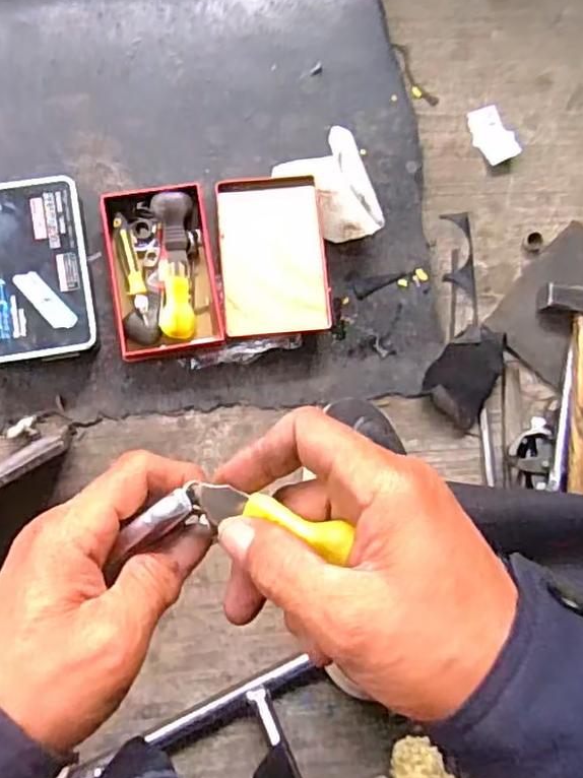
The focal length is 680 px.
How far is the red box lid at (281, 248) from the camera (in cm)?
67.1
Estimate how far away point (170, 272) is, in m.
0.637
